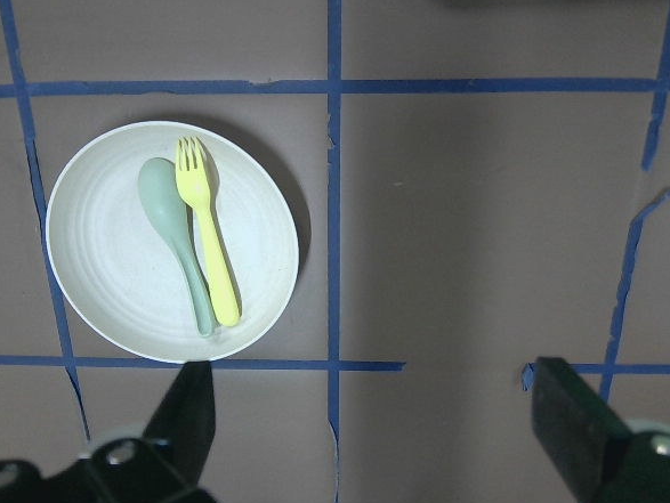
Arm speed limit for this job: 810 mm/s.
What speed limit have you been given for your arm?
My arm speed limit for this job is 810 mm/s.

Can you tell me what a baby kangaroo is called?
A baby kangaroo is called a joey.

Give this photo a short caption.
Fork and spoon on a white plate

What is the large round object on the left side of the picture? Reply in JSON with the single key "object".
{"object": "plate"}

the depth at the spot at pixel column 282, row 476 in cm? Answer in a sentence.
The distance from the camera to the spot at pixel column 282, row 476 is 51.8 centimetres.

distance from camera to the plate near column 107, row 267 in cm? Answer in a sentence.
The plate near column 107, row 267 has a depth from the camera of 44.2 centimetres.

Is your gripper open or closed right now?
My gripper is open, with a wide gap between its two fingers.

